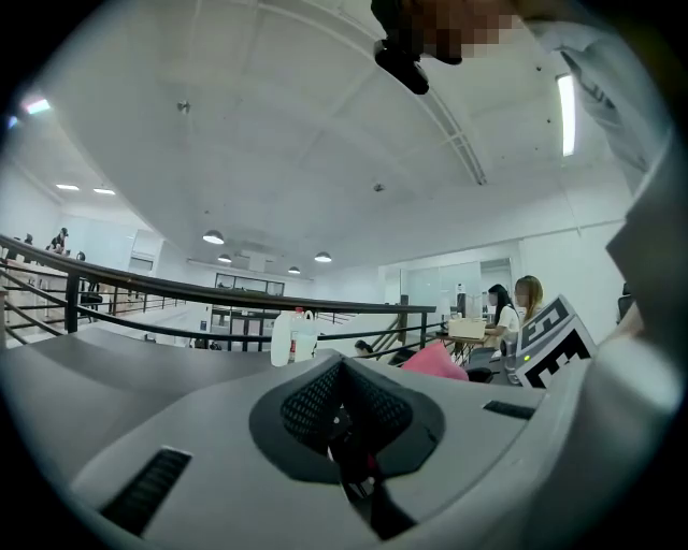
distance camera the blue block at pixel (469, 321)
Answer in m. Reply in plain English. I don't see the blue block anywhere in the frame.
Locate any cloth and estimate the distance from the camera (m). (435, 361), 0.18 m
